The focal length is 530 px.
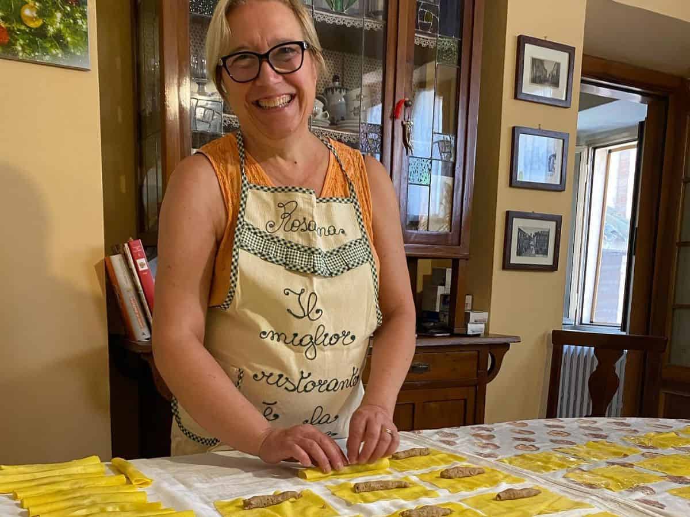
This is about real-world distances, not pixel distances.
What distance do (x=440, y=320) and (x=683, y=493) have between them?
1.55 metres

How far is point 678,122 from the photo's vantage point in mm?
3338

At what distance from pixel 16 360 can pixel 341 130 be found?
4.32 feet

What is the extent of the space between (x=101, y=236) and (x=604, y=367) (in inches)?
65.9

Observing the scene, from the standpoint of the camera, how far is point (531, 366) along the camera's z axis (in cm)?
257

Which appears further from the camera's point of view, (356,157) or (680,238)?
(680,238)

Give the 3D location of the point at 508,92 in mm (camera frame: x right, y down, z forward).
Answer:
(738, -748, 2406)

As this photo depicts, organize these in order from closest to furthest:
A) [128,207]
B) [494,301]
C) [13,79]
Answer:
[13,79], [128,207], [494,301]

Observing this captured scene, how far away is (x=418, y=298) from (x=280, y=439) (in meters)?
1.84

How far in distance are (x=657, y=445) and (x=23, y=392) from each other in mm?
1546

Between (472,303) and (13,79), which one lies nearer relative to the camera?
(13,79)

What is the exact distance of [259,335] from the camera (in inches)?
33.6

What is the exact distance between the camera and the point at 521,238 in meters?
2.46

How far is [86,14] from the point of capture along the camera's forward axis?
1.47 m

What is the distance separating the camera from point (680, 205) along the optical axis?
3.29 metres

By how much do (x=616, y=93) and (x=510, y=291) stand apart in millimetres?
1669

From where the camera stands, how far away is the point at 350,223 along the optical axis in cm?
94

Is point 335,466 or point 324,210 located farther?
point 324,210

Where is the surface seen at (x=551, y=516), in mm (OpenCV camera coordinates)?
(256, 320, 662)

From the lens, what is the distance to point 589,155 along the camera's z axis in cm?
501

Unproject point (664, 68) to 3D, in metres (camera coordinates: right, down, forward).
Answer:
(1.93, -1.15, 3.23)

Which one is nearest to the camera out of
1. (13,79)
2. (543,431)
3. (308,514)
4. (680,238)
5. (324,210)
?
(308,514)

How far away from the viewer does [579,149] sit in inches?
200
